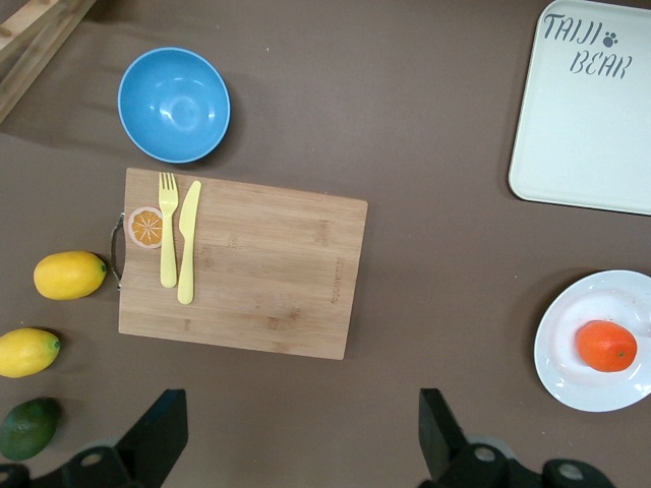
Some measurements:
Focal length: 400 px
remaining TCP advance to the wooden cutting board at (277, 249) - 15in
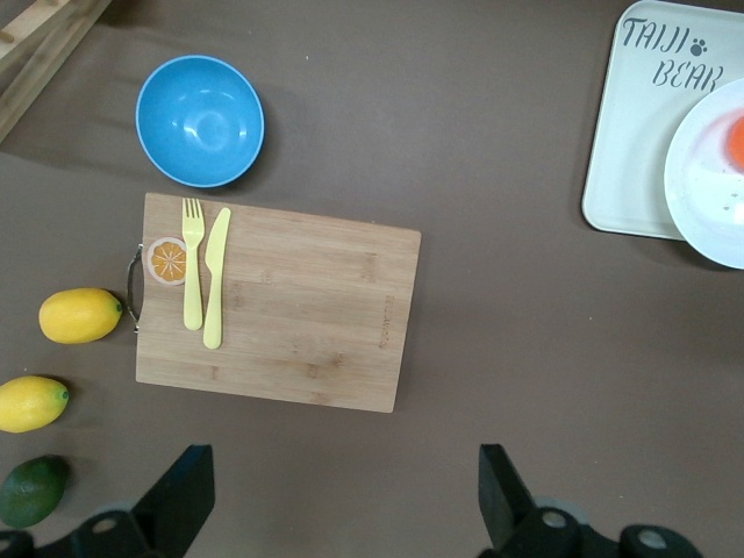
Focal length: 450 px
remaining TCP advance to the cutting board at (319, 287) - 15in
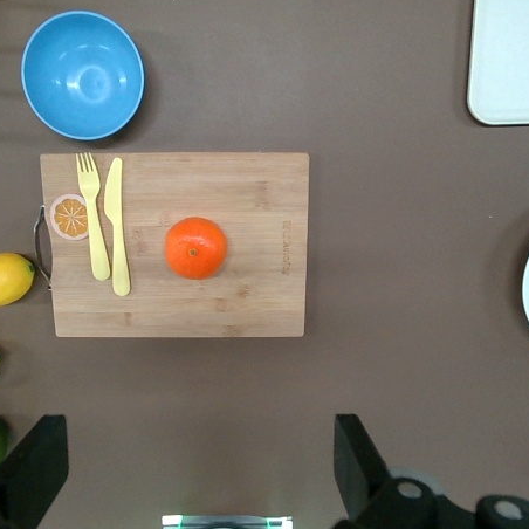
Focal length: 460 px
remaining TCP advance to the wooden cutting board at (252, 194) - 16in
